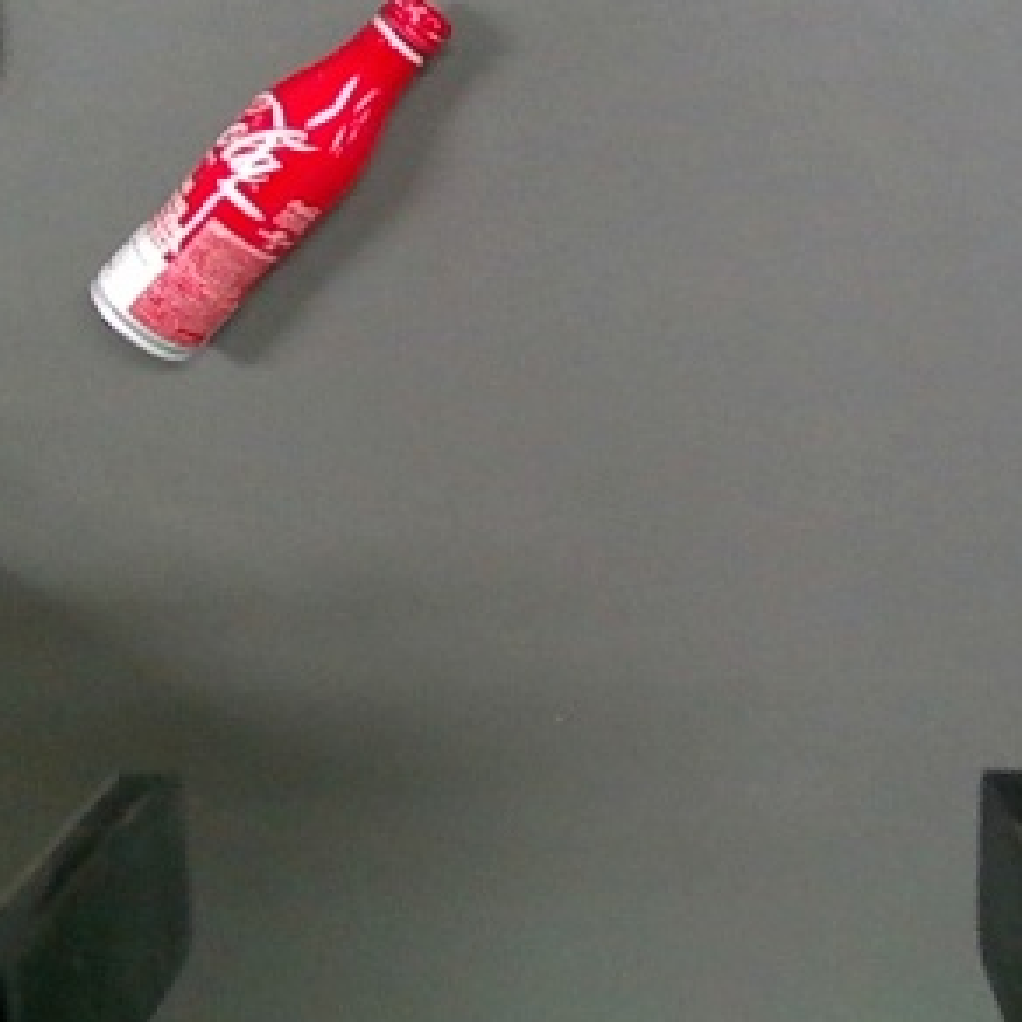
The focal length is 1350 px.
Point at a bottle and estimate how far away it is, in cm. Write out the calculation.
Position in the image: (292, 155)
Edges: (124, 332), (433, 3)
Size in pixels = sqrt((433 - 124)^2 + (332 - 3)^2) = 451 px
Physical size ≈ 19.1 cm
Depth = focal length * physical size / size in pixels = 1350 * 19.1 / 451 = 57.2 cm
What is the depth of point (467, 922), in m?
0.65
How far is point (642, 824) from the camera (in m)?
0.64
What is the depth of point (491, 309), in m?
0.60
